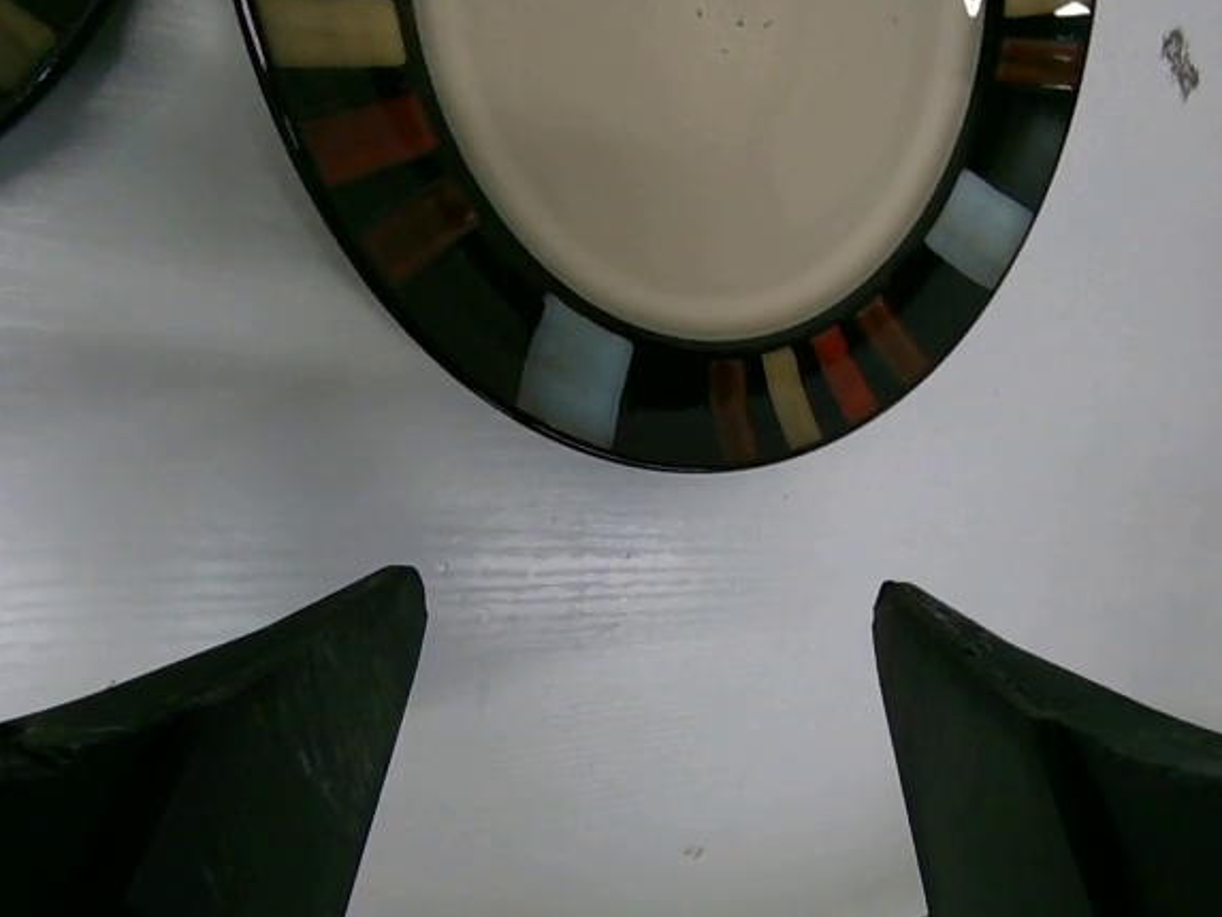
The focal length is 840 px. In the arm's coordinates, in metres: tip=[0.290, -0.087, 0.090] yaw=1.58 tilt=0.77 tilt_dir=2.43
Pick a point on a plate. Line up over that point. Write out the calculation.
Plate: pixel (694, 218)
Where the gripper would land: (488, 476)
Gap right in the picture ~ 0.057 m
Gap up in the picture ~ 0.062 m
Picture right, in the arm's axes = (cos(yaw), sin(yaw)) = (cos(1.58), sin(1.58)) = (-0.009, 1.000)
Picture up, in the arm's axes = (-sin(yaw), cos(yaw)) = (-1.000, -0.009)
Move = gap right * picture right + gap up * picture up = 0.057 * (-0.009, 1.000) + 0.062 * (-1.000, -0.009) = (-0.063, 0.056) m
Target = tip + move = (0.290, -0.087) + (-0.063, 0.056) = (0.227, -0.031) m
Length of the move = sqrt((-0.063)**2 + 0.056**2) = 0.084 m
Lined up before the move (within 0.02 m)? 0.084 >= 0.02, so no
